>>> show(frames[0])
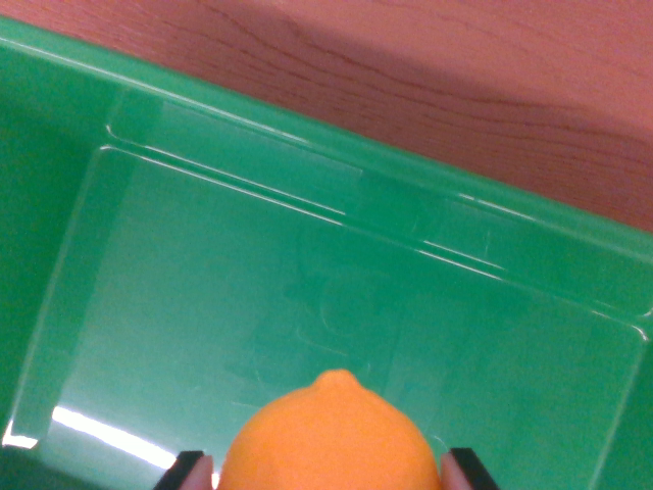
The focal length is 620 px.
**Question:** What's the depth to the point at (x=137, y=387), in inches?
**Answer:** ~14.9 inches.

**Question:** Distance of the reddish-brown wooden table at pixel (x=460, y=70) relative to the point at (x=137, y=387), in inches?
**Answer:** ~10.6 inches.

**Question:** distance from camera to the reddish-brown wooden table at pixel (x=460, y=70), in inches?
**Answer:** ~14.5 inches.

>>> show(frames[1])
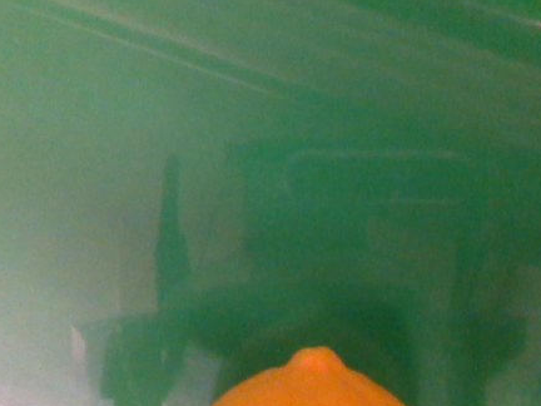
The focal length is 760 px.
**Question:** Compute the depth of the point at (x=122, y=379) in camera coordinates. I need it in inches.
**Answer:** ~6.8 inches.

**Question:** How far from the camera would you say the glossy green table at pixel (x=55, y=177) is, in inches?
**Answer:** ~6.8 inches.

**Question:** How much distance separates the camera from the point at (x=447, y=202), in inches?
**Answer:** ~6.7 inches.

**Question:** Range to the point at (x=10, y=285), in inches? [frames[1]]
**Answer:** ~6.8 inches.

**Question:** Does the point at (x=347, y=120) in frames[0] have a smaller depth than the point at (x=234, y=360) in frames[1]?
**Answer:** No.

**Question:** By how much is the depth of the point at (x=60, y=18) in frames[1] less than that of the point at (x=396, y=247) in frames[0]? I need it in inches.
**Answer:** 7.9 inches.

